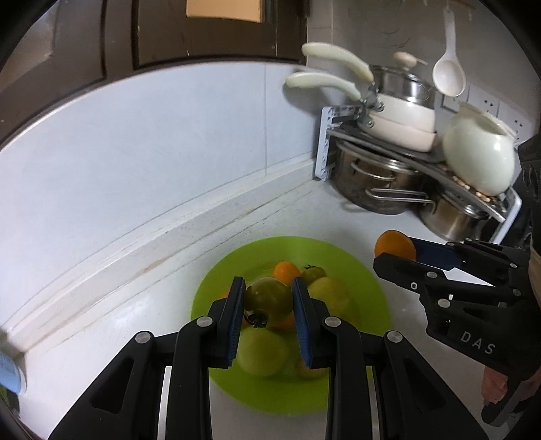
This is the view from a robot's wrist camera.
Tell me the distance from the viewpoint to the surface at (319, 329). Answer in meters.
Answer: 0.075 m
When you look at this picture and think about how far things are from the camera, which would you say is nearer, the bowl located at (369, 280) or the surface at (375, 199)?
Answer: the bowl located at (369, 280)
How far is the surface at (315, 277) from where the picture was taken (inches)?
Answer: 8.9 in
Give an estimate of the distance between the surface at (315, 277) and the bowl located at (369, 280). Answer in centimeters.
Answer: 7.2 cm
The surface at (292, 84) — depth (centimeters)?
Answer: 25.9 cm
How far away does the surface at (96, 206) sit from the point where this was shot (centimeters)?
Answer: 18.1 cm
